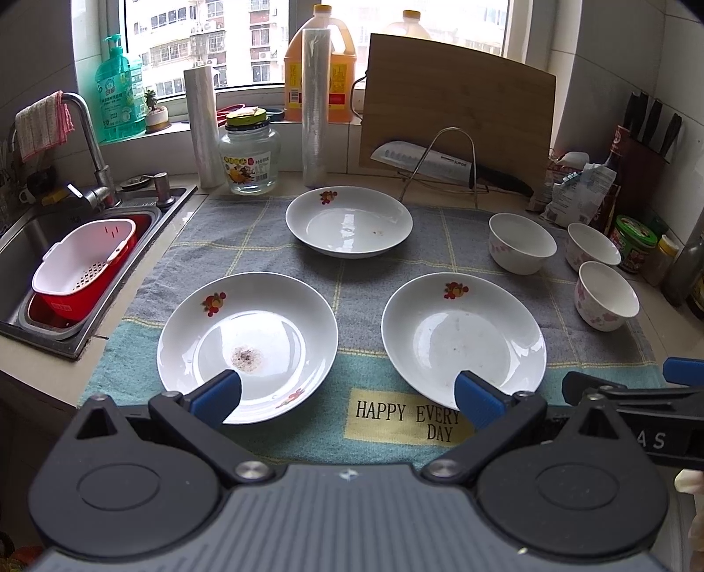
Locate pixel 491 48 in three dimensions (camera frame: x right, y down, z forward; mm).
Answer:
(335, -580, 551)

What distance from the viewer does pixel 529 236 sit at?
44.4 centimetres

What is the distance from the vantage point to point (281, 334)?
335 millimetres

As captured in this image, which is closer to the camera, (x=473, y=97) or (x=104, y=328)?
(x=104, y=328)

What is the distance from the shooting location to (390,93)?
0.471 m

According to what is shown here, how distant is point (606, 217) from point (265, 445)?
694 mm

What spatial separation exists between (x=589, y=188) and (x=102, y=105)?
1090 millimetres

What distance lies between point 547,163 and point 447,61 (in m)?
0.286

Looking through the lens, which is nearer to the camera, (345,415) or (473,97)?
(345,415)

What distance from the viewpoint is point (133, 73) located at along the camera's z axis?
1.657 ft

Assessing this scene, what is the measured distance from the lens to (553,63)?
471mm

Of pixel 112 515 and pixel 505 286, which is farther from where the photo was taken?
pixel 505 286

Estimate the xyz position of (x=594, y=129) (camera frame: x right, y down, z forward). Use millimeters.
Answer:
(522, -353, 483)

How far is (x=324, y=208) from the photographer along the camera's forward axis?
508mm

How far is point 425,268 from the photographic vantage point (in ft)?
1.414

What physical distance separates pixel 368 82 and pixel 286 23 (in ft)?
1.011

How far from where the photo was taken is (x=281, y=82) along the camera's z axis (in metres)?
0.624
